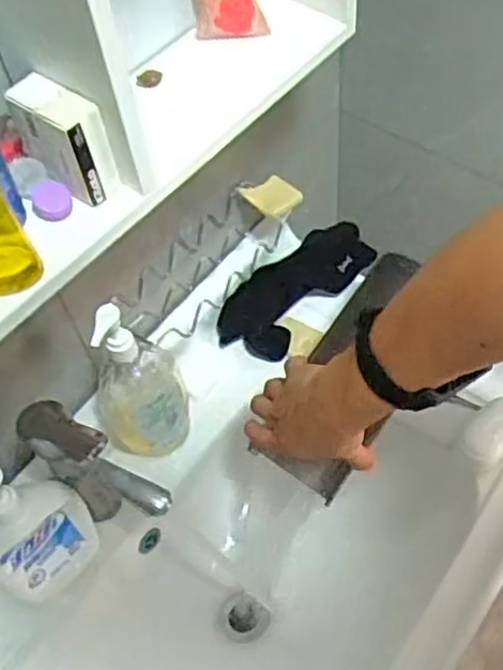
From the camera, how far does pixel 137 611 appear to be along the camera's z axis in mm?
804

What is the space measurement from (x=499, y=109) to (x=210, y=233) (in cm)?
37.0

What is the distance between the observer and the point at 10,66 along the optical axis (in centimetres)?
55.7

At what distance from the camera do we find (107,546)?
790 mm

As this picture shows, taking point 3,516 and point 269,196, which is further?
point 269,196

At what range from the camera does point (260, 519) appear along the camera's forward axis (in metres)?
0.861

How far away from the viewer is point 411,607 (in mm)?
833

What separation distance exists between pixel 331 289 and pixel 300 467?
0.302 metres

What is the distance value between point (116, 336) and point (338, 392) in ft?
0.744

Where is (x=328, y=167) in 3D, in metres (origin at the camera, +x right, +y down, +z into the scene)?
(0.109, -0.218, 0.996)

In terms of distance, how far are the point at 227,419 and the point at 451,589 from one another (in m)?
0.334

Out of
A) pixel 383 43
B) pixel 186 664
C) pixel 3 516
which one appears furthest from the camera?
pixel 383 43

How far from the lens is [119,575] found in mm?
798

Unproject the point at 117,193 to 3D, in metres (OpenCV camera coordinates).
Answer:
(-0.092, -0.097, 0.556)

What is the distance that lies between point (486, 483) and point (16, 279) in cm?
53.3

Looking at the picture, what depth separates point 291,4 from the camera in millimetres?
703

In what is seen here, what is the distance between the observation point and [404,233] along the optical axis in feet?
3.320

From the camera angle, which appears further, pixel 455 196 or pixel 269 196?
pixel 455 196

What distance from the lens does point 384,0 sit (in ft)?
2.774

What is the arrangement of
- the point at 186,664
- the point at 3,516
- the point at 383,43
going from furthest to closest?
the point at 383,43, the point at 186,664, the point at 3,516

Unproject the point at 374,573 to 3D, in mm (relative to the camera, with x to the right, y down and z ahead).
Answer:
(153, 297, 846)

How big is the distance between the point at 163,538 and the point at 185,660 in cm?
14.5

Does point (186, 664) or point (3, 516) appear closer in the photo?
point (3, 516)
